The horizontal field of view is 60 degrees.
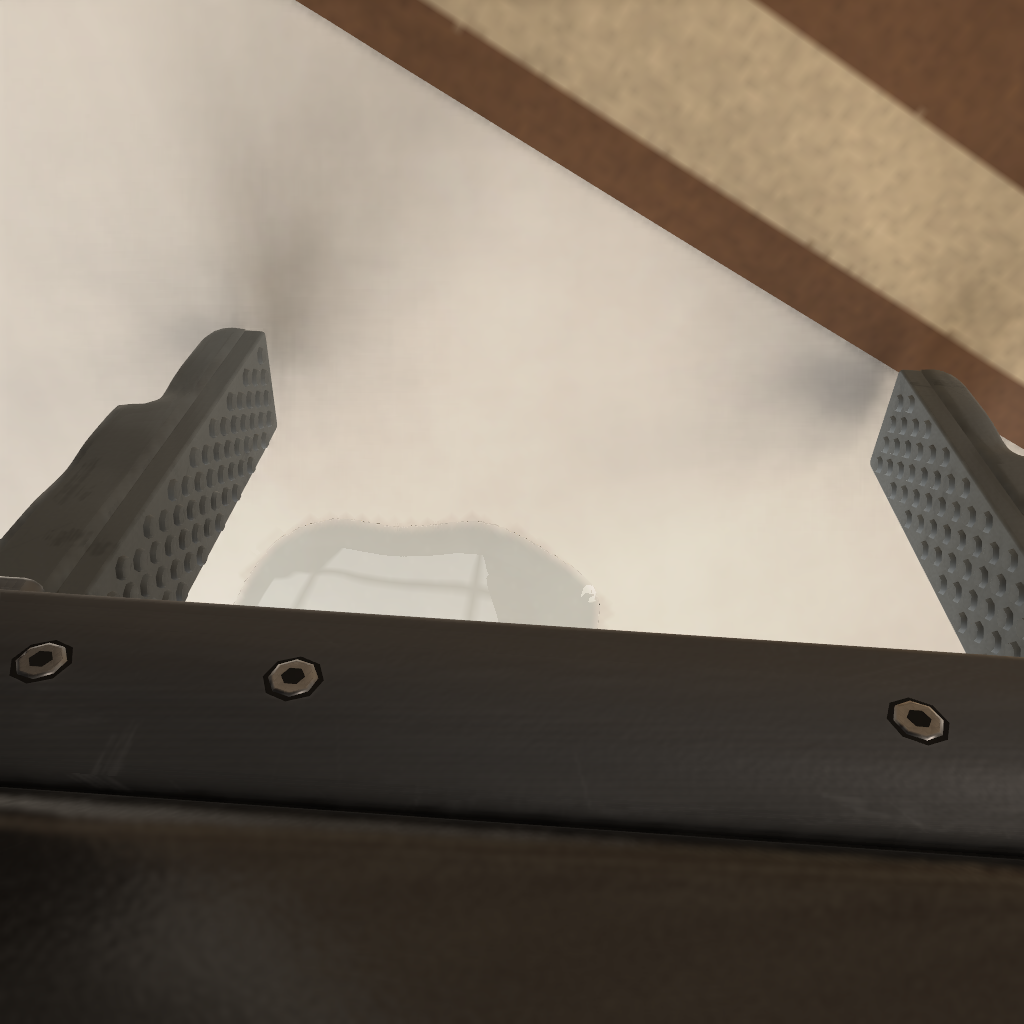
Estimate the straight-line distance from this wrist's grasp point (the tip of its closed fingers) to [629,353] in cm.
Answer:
1.5

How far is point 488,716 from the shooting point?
0.070m

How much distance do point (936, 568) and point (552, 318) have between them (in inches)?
3.07

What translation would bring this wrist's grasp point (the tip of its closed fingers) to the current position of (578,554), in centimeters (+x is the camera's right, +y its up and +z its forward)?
(0.3, -3.0, 3.4)

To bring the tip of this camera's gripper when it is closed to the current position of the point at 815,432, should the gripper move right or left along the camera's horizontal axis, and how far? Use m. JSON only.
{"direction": "right", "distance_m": 0.048}

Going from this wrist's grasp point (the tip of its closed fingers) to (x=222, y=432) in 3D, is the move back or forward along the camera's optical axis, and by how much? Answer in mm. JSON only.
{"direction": "back", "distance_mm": 24}

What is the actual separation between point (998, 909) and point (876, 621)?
154mm

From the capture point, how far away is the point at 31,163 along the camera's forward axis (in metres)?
0.153

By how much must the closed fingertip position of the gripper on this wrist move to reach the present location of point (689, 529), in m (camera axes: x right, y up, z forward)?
(0.026, -0.024, 0.028)

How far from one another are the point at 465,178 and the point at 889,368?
0.280 feet

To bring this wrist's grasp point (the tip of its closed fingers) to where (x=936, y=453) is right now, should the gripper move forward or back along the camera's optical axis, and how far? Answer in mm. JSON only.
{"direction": "back", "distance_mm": 24}

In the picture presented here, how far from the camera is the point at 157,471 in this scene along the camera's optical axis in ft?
0.392

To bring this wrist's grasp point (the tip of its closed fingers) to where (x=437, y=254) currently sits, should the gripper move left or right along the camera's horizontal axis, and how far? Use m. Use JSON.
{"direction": "left", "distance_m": 0.025}

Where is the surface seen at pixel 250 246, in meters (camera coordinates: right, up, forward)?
(-0.047, 0.048, 0.160)

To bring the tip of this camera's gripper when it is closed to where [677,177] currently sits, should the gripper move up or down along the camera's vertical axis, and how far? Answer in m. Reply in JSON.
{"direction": "up", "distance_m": 0.035}

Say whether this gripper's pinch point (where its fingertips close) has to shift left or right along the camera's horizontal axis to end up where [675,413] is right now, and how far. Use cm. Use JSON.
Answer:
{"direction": "right", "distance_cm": 2.0}

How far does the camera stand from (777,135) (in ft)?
0.470

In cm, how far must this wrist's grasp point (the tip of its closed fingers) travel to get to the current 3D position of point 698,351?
2.6

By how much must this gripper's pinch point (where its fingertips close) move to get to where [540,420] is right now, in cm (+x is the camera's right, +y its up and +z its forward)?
(-0.6, -0.2, 1.5)

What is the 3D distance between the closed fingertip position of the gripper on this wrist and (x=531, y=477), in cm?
2.8
